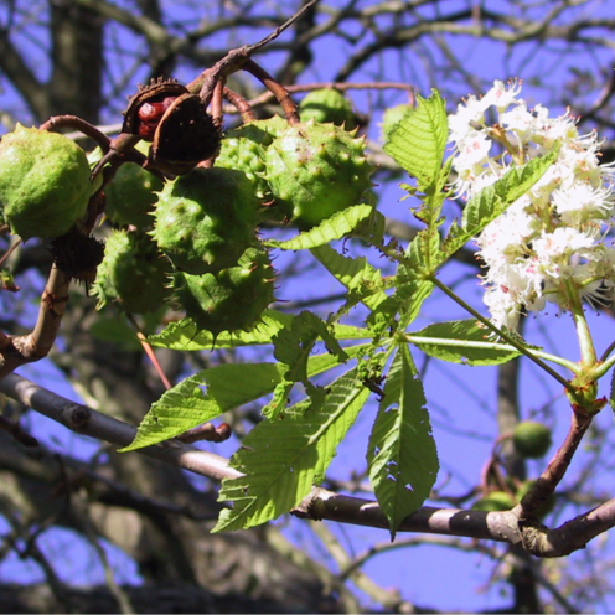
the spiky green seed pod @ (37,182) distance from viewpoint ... 560mm.
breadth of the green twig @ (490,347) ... 3mm.
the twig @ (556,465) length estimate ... 55mm.
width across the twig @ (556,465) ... 8mm.
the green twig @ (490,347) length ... 79mm.
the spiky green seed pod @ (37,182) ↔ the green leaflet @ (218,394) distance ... 125mm.
